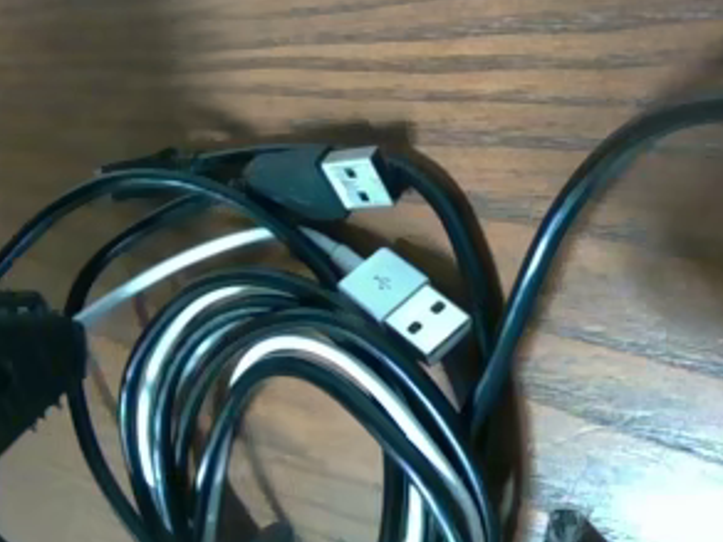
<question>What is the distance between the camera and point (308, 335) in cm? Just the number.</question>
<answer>16.1</answer>
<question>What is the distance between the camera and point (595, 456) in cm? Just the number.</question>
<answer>14.1</answer>
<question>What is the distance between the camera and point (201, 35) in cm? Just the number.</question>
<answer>20.0</answer>
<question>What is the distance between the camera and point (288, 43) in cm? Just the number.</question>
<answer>18.2</answer>
